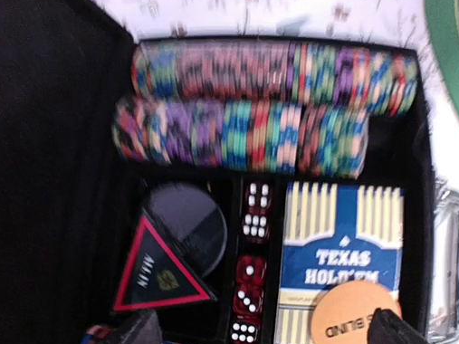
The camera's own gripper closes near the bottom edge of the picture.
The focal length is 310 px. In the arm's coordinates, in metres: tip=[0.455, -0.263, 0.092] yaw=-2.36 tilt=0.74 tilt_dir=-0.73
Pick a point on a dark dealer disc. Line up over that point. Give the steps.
Dark dealer disc: at (185, 209)
Spot straight below the gripper: (272, 303)
Offset right in the image ≈ -0.053 m
Offset up in the image ≈ 0.055 m
Image right, in the arm's axes = (cos(yaw), sin(yaw)) = (cos(-2.36), sin(-2.36)) = (-0.710, -0.704)
Image up, in the arm's axes = (-sin(yaw), cos(yaw)) = (0.704, -0.710)
Move = offset right * image right + offset up * image up = -0.053 * (-0.710, -0.704) + 0.055 * (0.704, -0.710) = (0.076, -0.002) m
Goal = tip + move = (0.455, -0.263) + (0.076, -0.002) = (0.531, -0.265) m
Length of the move = sqrt(0.076^2 + (-0.002)^2) = 0.076 m
Lined up before the move (within 0.02 m)? 0.076 >= 0.02, so no
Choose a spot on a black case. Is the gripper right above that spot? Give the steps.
Black case: at (58, 194)
Spot straight below the gripper: (272, 303)
Offset right in the image ≈ -0.127 m
Offset up in the image ≈ 0.057 m
Image right, in the arm's axes = (cos(yaw), sin(yaw)) = (cos(-2.36), sin(-2.36)) = (-0.710, -0.704)
Image up, in the arm's axes = (-sin(yaw), cos(yaw)) = (0.704, -0.710)
Move = offset right * image right + offset up * image up = -0.127 * (-0.710, -0.704) + 0.057 * (0.704, -0.710) = (0.130, 0.049) m
Goal = tip + move = (0.455, -0.263) + (0.130, 0.049) = (0.585, -0.214) m
Length of the move = sqrt(0.130^2 + 0.049^2) = 0.139 m
Lined up (within 0.02 m)? 0.139 >= 0.02, so no
